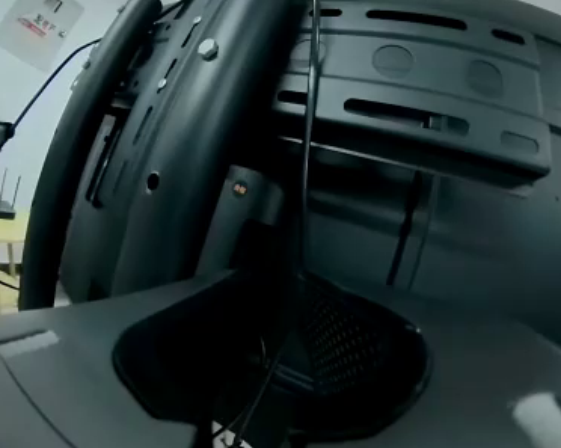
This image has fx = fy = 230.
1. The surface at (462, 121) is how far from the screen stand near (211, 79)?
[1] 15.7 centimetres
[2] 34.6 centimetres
1
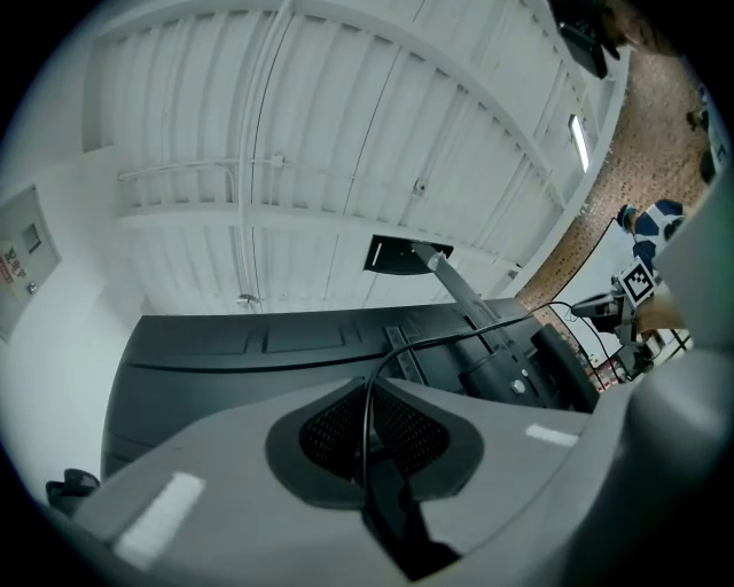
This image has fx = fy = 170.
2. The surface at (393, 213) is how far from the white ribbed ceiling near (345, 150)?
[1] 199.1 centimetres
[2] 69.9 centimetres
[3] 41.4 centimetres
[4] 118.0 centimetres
2
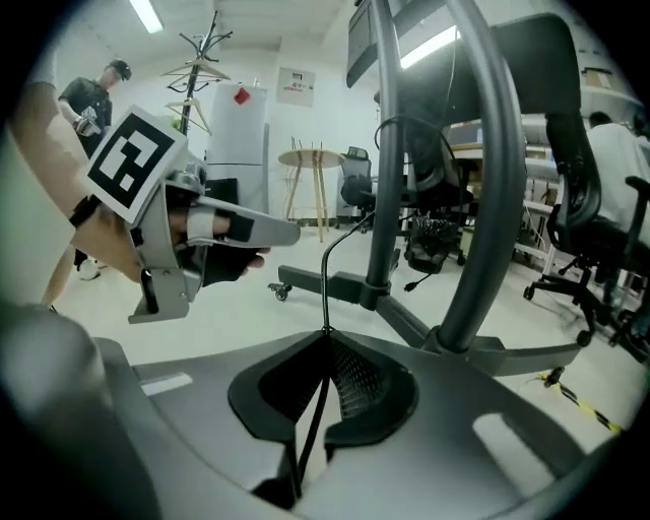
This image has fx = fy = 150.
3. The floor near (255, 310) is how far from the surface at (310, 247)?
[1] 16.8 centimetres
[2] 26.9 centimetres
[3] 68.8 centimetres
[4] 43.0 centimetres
3
